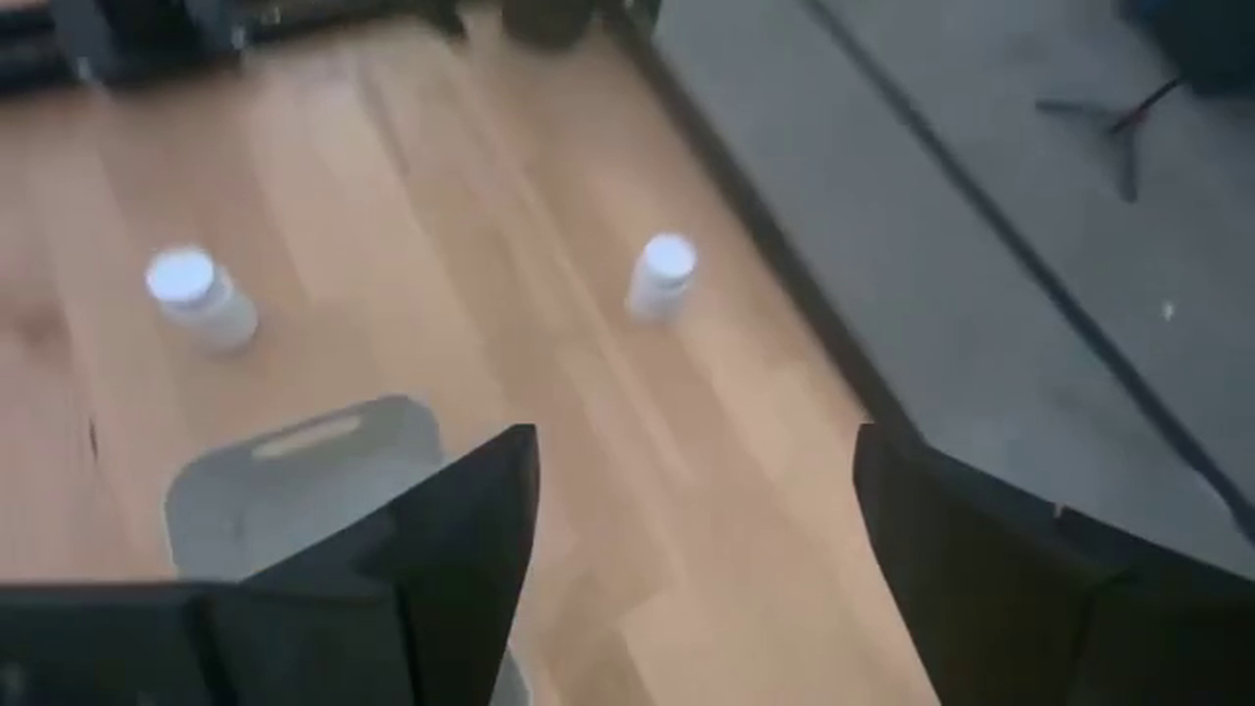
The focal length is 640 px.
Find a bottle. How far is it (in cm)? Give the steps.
Pixel: (210, 310)
Endpoints: (158, 255), (244, 341)
Size in the image = sqrt((244 - 158)**2 + (341 - 255)**2) = 122 px
Physical size ~ 7.7 cm
Depth = focal length * physical size / size in the image = 640 * 7.7 / 122 = 40.4 cm
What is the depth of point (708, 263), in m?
0.52
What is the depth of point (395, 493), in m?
0.41
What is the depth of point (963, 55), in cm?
202.3
